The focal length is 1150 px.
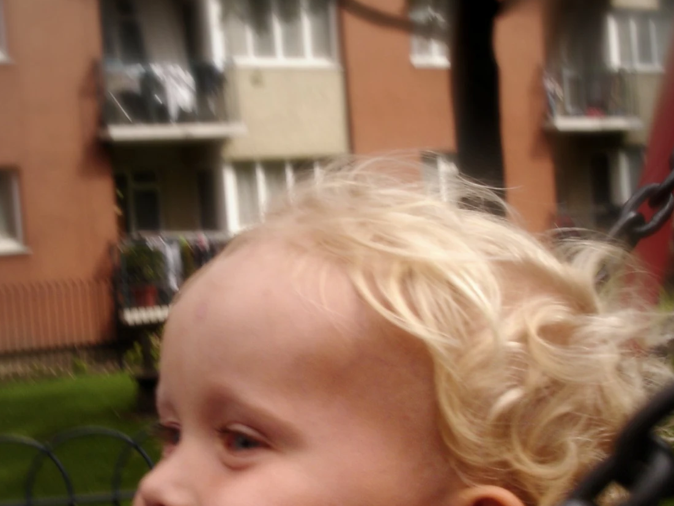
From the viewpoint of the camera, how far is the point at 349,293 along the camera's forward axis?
0.79 m

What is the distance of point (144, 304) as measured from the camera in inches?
283

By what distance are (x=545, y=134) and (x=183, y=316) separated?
8.76 metres

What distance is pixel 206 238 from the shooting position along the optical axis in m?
7.04

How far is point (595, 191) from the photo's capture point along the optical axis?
387 inches

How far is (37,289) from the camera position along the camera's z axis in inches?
294

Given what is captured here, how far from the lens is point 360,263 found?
81 cm

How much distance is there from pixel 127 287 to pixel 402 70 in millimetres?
2573

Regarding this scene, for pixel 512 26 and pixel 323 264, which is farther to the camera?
pixel 512 26

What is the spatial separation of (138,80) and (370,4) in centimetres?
184

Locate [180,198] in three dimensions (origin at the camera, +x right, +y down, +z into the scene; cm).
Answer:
(-112, -39, 822)

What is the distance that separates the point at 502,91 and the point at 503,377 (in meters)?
7.95

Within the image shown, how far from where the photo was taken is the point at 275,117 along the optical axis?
8.69 meters

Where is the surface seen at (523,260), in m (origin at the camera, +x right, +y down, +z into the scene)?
(0.14, 0.01, 0.90)

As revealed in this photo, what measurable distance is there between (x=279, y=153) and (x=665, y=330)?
7.63 metres

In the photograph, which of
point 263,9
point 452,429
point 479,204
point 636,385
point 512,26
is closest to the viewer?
point 452,429

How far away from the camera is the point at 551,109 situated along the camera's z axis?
9.18m

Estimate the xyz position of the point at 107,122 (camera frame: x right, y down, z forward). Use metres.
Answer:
(-1.60, -0.91, 7.97)

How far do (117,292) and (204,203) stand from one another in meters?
1.27

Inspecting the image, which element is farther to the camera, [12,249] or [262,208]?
[12,249]

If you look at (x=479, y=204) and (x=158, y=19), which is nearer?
(x=479, y=204)

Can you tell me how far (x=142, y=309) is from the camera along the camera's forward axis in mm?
7143

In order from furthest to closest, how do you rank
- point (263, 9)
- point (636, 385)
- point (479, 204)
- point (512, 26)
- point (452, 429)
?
point (512, 26), point (263, 9), point (479, 204), point (636, 385), point (452, 429)
